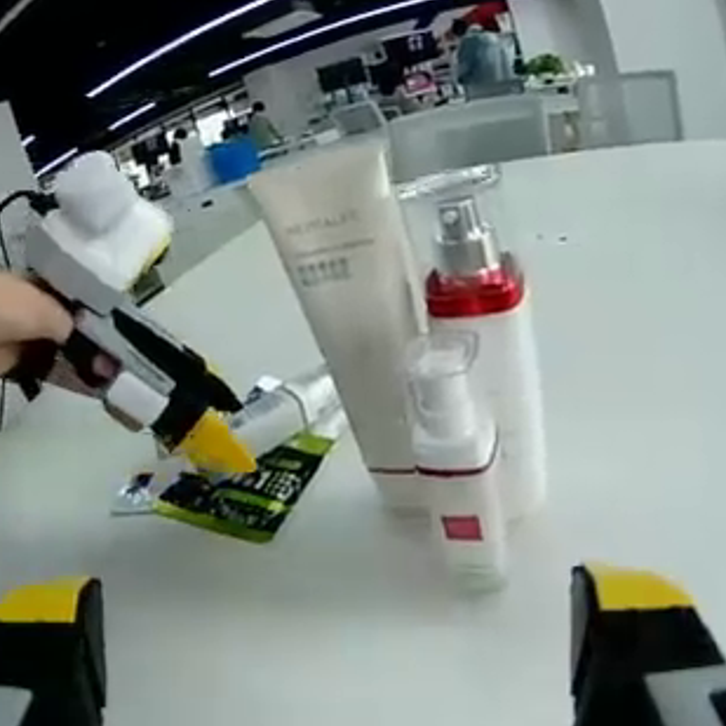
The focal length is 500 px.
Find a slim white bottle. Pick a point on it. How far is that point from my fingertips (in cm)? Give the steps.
Where the fingertips would meet: pixel (376, 560), depth ≈ 12.8 cm
Slim white bottle: pixel (459, 466), depth ≈ 15.9 cm
Ahead = object depth − fingertip depth = 15.9 − 12.8 = 3.1 cm
Right of the fingertips ≈ 3.0 cm
Down from the fingertips ≈ -1.9 cm
Distance = √(ahead² + right² + down²) = √(3.1² + 3.0² + (-1.9)²) = 4.7 cm
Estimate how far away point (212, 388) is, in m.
0.332
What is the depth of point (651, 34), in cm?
167.2
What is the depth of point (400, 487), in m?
0.247
